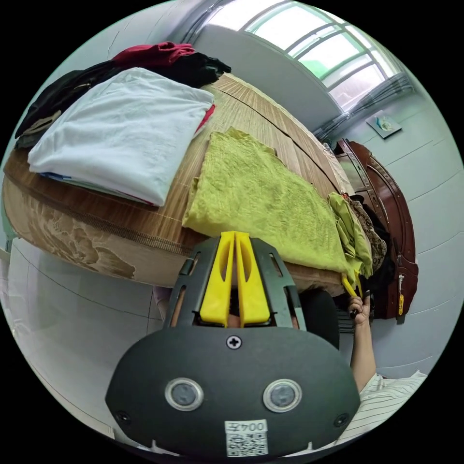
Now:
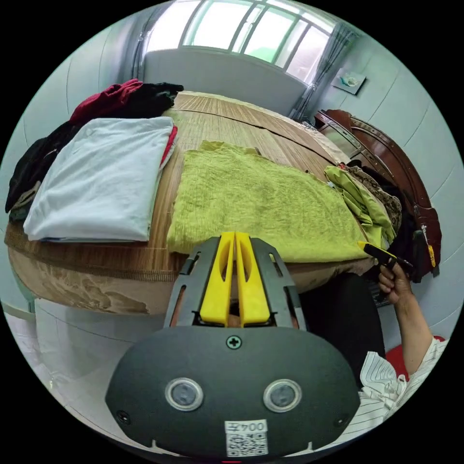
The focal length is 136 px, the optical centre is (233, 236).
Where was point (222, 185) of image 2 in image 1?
[240, 175]
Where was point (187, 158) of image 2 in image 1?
[214, 139]
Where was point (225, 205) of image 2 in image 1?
[241, 195]
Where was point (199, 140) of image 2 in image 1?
[229, 125]
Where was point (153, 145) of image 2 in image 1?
[191, 115]
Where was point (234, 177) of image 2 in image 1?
[251, 171]
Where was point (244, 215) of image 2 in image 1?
[254, 209]
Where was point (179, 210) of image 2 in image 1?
[204, 189]
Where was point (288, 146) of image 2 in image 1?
[305, 161]
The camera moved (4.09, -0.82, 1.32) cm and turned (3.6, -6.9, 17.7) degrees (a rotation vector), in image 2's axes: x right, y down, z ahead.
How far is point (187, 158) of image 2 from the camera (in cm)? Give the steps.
Match in image 1: (214, 139)
Lens distortion: too large to triangulate
Estimated depth ≈ 30.5 cm
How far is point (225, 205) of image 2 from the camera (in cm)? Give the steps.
Match in image 1: (241, 195)
Lens distortion: small
Without the rotation = (241, 195) rotated by (-3.6, 6.9, -17.7) degrees = (246, 201)
Parallax in x = 246 - 225 = 21 px
Pixels from centre = 246 - 233 = 13 px
Depth = (focal length · move right - pixels from centre · move ahead) / parallax = (136 · 4.09 - 13 · 1.32) / 21 = (556.24 - 17.16) / 21 = 539.08 / 21 = 25.7 cm
